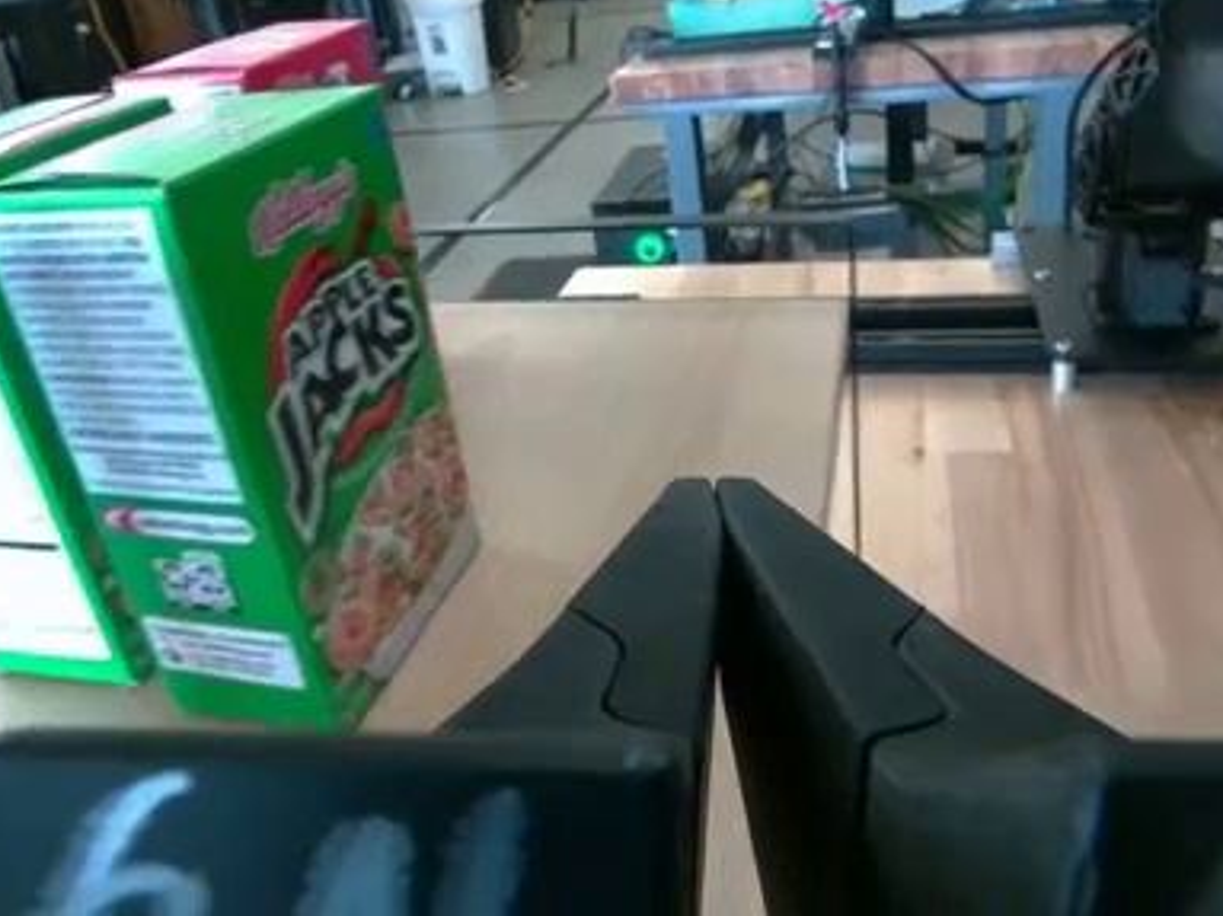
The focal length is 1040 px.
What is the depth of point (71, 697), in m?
0.235
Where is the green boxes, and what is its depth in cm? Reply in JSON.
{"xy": [209, 406], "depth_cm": 17.8}
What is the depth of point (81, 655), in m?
0.232
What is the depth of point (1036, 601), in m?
0.442
